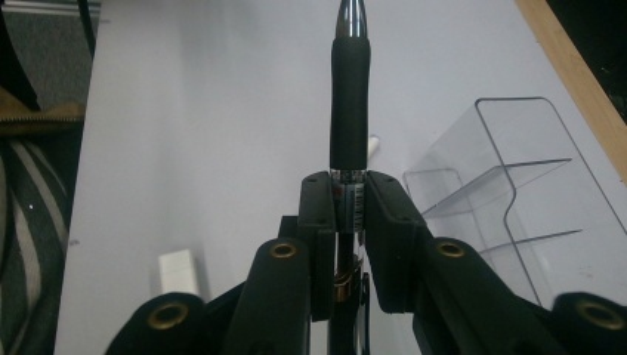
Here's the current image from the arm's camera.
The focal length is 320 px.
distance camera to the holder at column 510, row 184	6.8 in
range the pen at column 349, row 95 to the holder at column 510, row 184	5.1 in
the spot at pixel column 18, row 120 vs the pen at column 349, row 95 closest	The pen at column 349, row 95
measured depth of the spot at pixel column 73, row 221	8.3 in
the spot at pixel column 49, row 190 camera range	10.3 in
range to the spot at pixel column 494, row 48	15.6 in
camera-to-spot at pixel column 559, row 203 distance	8.1 in
